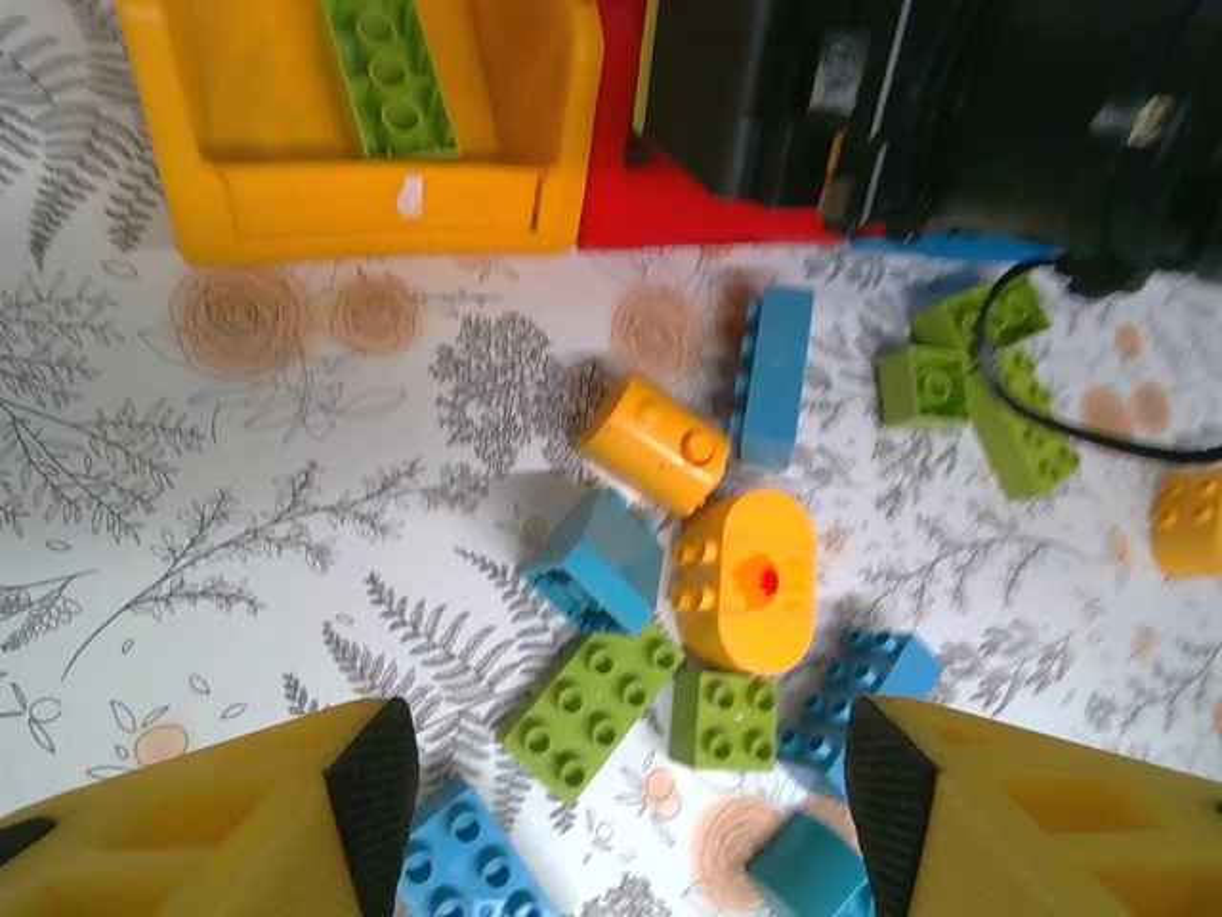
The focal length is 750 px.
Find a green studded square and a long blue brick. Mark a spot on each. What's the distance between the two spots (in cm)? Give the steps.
Green studded square: pixel (592, 711), depth ≈ 24.4 cm
Long blue brick: pixel (774, 373), depth ≈ 27.3 cm
Difference across the image ≈ 13.2 cm
Depth difference = 27.3 - 24.4 = 2.9 cm
Total distance = √(difference across the image² + depth difference²) = √(13.2² + 2.9²) = 13.5 cm
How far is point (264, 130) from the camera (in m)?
0.247
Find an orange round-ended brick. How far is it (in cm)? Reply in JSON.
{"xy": [745, 579], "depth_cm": 25.2}
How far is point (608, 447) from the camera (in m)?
0.254
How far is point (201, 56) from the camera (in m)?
0.243
